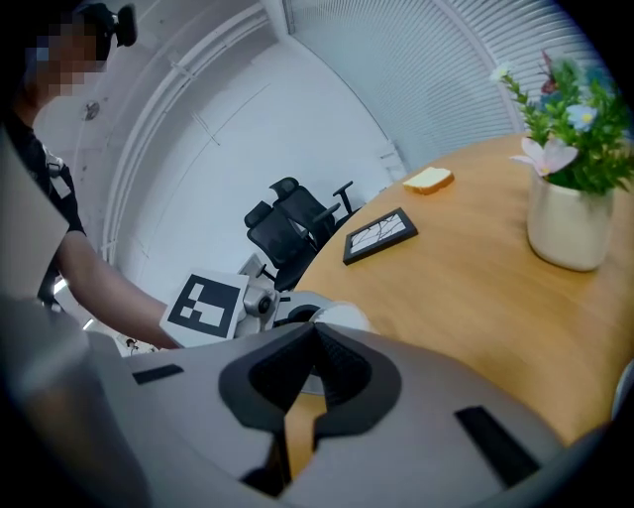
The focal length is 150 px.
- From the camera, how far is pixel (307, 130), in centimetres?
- 130.6 centimetres.
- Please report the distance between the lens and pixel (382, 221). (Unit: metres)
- 0.335 metres.
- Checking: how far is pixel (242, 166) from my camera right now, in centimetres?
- 145.7 centimetres.
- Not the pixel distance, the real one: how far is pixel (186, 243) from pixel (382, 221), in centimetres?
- 258.4 centimetres.
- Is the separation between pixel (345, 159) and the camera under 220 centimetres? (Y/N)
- Y.
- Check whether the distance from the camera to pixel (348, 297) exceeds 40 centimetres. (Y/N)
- N.
